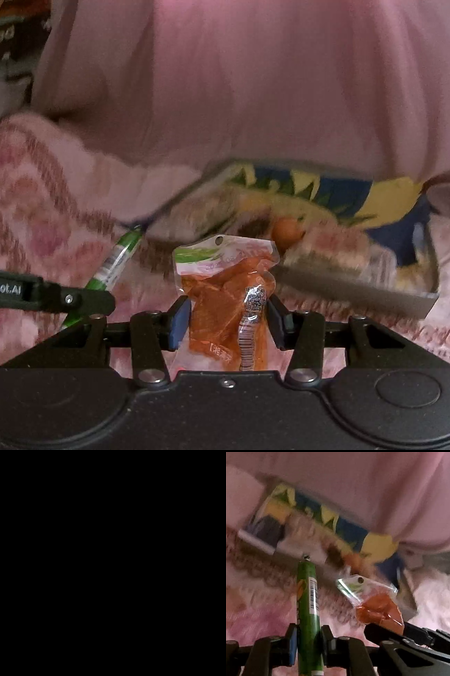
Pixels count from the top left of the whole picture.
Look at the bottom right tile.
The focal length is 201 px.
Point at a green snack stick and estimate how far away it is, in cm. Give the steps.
Location: (307, 610)
Endpoints: (297, 620), (319, 619)
Apparent size = √((319 − 297)² + (620 − 619)²) = 22 px
True size ≈ 1.7 cm
Depth = focal length × true size / apparent size = 201 × 1.7 / 22 = 15.5 cm
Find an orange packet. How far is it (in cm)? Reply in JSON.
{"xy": [377, 610], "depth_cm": 20.7}
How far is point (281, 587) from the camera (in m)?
0.274
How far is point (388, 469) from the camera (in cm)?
45.4
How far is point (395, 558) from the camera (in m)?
0.491
